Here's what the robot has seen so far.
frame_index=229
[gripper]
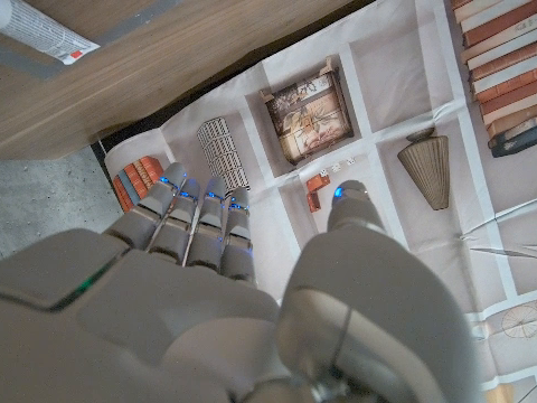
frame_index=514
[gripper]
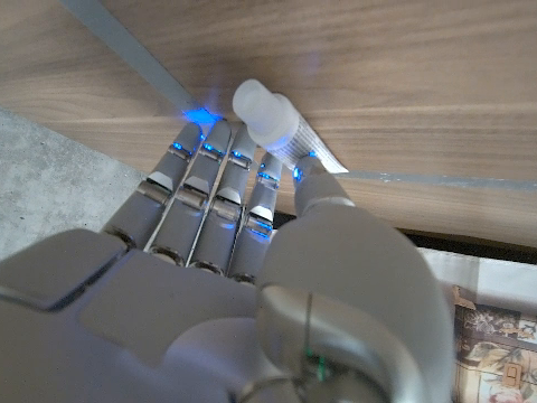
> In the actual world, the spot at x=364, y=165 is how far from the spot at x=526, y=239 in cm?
approx. 24.2 cm
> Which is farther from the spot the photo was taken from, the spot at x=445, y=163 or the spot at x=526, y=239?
the spot at x=526, y=239
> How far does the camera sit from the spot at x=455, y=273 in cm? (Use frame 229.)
approx. 50.2 cm
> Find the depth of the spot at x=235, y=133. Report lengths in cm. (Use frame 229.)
approx. 44.5 cm
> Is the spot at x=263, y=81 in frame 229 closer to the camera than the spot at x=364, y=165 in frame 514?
no
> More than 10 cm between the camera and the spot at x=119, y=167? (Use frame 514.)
yes
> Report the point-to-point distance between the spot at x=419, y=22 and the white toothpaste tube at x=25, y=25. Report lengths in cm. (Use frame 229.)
approx. 50.2 cm
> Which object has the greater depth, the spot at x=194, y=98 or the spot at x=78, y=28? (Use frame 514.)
the spot at x=194, y=98
